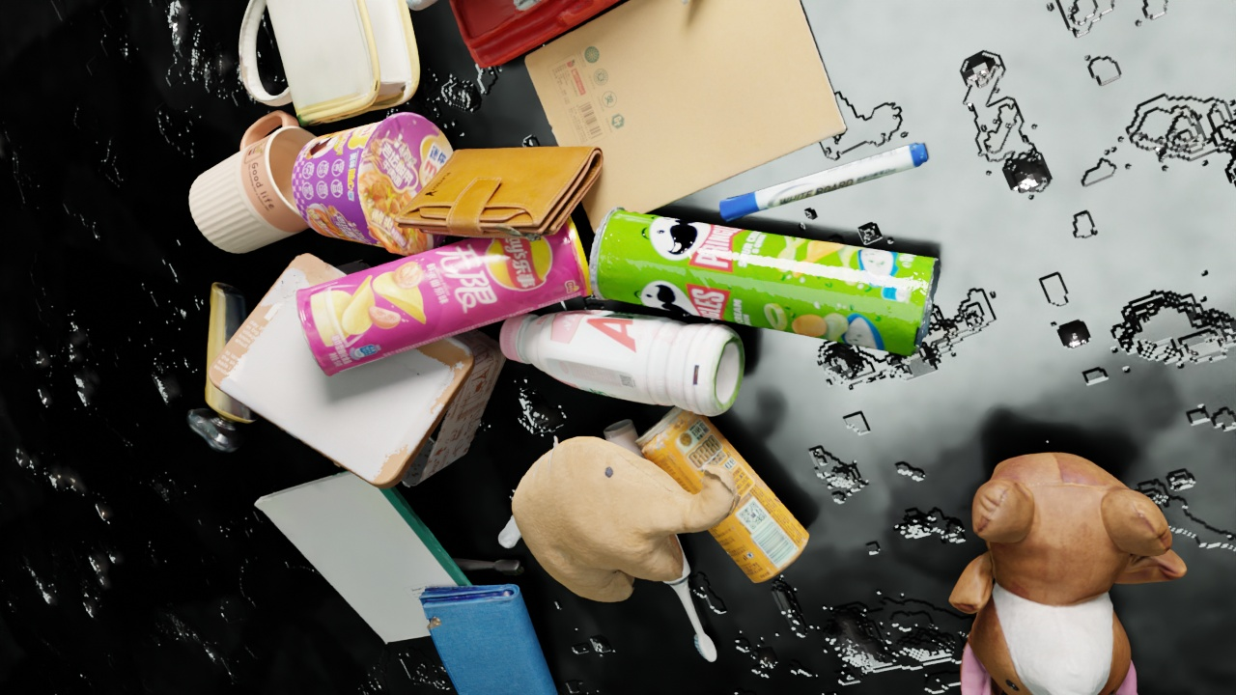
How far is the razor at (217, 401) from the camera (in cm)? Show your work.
Opposite edges: (241, 294), (213, 449)
Physical size across the view: about 15.5 cm
Size in the image = sqrt((241 - 213)^2 + (449 - 294)^2) = 158 px
Focal length: about 890 px
Depth = focal length * physical size / size in the image = 890 * 15.5 / 158 = 87.3 cm
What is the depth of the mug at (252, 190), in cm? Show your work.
Opposite edges: (258, 119), (258, 249)
Physical size across the view: about 11.4 cm
Size in the image = 249 - 119 = 130 px
Depth = focal length * physical size / size in the image = 890 * 11.4 / 130 = 78.0 cm
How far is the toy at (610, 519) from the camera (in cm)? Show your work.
Opposite edges: (511, 503), (736, 503)
Physical size across the view: about 17.4 cm
Size in the image = 736 - 511 = 225 px
Depth = focal length * physical size / size in the image = 890 * 17.4 / 225 = 68.8 cm
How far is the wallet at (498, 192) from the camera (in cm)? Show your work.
Opposite edges: (396, 219), (601, 151)
Physical size across the view: about 16.2 cm
Size in the image = sqrt((601 - 396)^2 + (219 - 151)^2) = 216 px
Depth = focal length * physical size / size in the image = 890 * 16.2 / 216 = 66.8 cm
